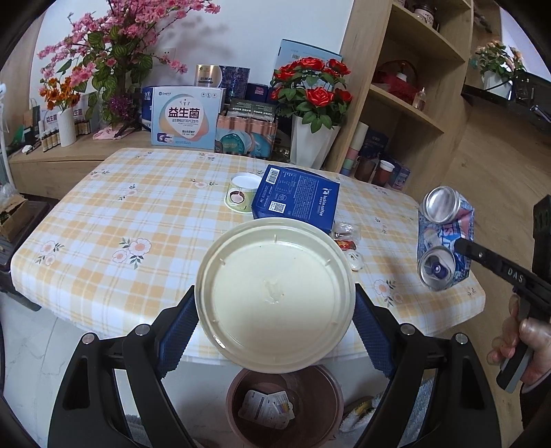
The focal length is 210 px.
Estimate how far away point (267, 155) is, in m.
0.682
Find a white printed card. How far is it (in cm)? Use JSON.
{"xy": [267, 405], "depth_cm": 48.4}
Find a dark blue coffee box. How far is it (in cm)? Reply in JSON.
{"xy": [296, 198], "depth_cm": 39.2}
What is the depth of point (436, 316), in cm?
30.7
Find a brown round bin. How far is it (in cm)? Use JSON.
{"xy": [310, 396], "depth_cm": 46.0}
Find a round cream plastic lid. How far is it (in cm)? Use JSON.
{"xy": [276, 296], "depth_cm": 11.8}
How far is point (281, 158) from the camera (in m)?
0.789
